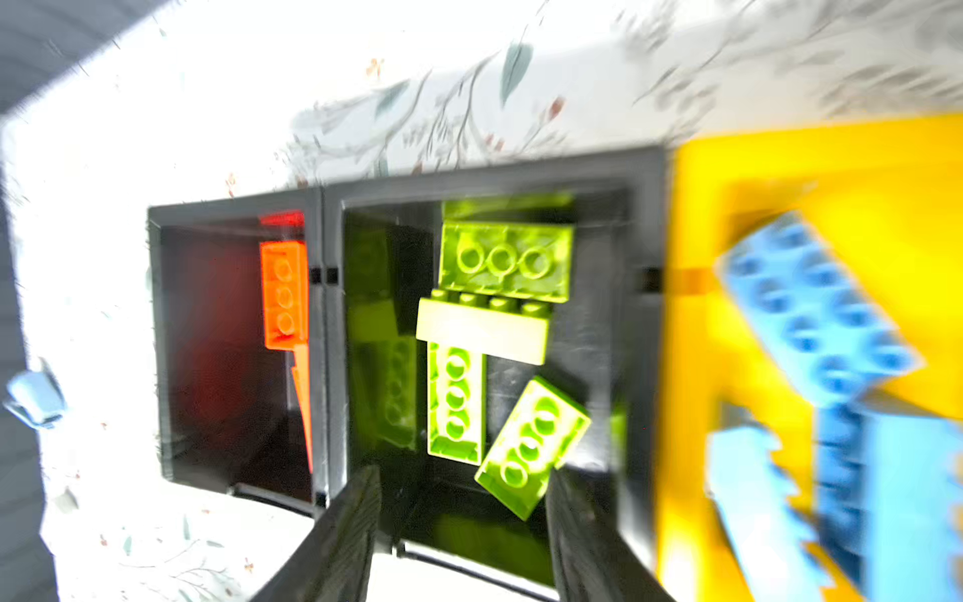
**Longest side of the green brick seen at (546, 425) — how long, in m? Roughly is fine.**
Around 0.07 meters

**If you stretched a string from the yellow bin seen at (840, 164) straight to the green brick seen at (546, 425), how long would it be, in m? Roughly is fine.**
Around 0.14 meters

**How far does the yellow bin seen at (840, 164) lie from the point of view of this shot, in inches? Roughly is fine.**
Around 3 inches

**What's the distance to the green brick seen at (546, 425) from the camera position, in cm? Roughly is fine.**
Around 17 centimeters

